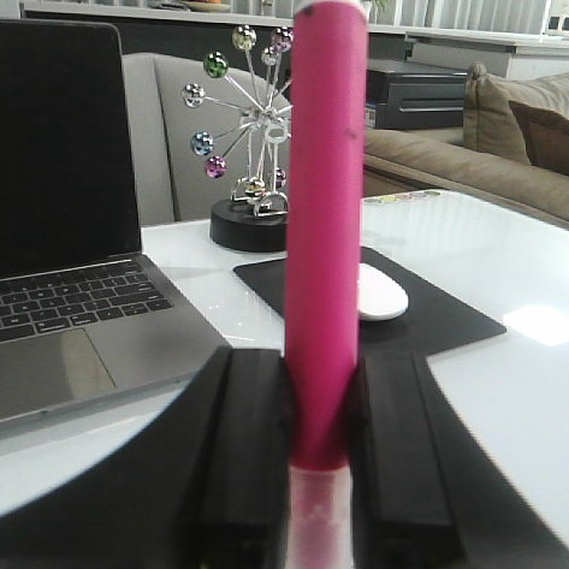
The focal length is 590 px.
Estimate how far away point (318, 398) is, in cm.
10.9
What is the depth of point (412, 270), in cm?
60.7
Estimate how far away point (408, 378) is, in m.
0.10
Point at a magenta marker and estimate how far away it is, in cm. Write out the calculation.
Location: (330, 27)
Opposite edges: (288, 233), (359, 236)
Apparent size = sqrt((359 - 288)**2 + (236 - 233)**2) = 71 px
Actual size ~ 1.3 cm
Distance from the camera = focal length * actual size / apparent size = 590 * 1.3 / 71 = 10.8 cm
